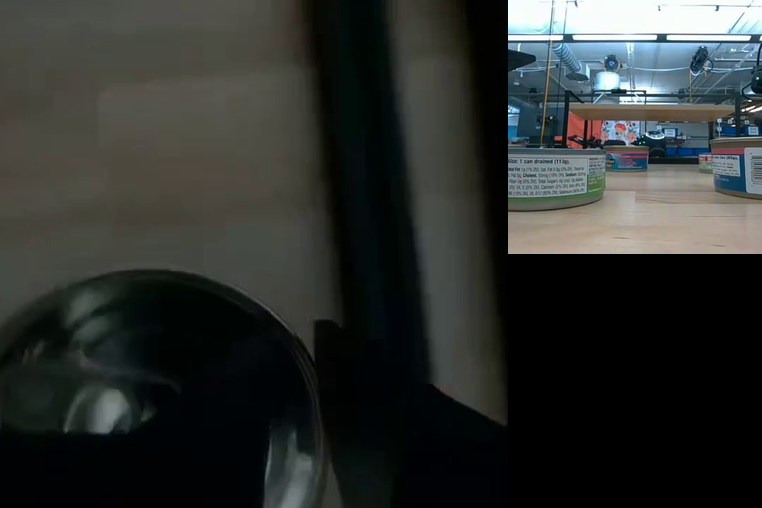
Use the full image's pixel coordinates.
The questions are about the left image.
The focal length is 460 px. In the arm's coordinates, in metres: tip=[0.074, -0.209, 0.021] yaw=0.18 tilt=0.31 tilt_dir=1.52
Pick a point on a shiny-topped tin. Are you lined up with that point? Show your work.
Shiny-topped tin: pixel (137, 368)
Going straight down, the gripper lands at: (276, 309)
Error right in the image: about -0.043 m
Error up in the image: about -0.018 m
Image right, in the arm's axes = (cos(yaw), sin(yaw)) = (cos(0.18), sin(0.18)) = (0.984, 0.179)
Image up, in the arm's axes = (-sin(yaw), cos(yaw)) = (-0.179, 0.984)
Move = error right * image right + error up * image up = -0.043 * (0.984, 0.179) + (-0.018) * (-0.179, 0.984) = (-0.039, -0.025) m
New position = tip + move = (0.074, -0.209) + (-0.039, -0.025) = (0.035, -0.234) m
Length of the move = sqrt((-0.039)^2 + (-0.025)^2) = 0.046 m
Lined up (within 0.02 m)? 0.046 >= 0.02, so no
